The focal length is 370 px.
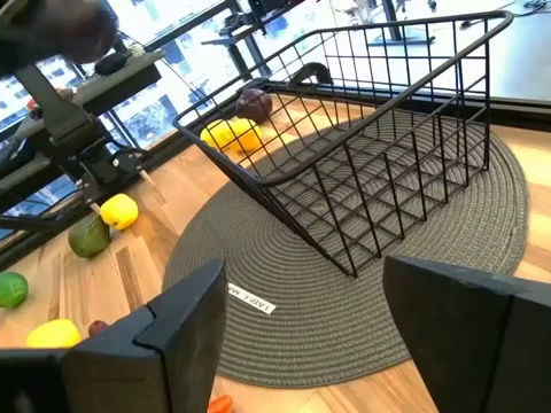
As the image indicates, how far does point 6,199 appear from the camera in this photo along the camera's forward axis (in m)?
0.972

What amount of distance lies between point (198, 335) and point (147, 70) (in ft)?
3.687

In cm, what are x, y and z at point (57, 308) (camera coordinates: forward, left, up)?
(47.5, 28.2, -13.2)

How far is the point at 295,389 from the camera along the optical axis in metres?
0.252

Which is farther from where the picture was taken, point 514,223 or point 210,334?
point 514,223

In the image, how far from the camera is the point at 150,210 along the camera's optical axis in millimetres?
584

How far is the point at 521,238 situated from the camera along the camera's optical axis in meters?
0.268

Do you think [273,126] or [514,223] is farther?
[273,126]

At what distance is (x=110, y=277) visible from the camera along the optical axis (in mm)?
479

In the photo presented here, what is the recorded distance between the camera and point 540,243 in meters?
0.258

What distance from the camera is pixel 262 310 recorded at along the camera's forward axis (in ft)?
1.052

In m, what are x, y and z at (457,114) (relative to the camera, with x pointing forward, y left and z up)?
(0.417, -0.205, 0.104)

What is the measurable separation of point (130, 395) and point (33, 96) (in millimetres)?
716

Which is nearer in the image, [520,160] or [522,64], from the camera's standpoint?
[520,160]

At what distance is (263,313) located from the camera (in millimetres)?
317

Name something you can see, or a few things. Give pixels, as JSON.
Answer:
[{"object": "basket", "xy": [381, 150]}]

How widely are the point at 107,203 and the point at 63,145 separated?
16.6 centimetres

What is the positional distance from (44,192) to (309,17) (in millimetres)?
2849
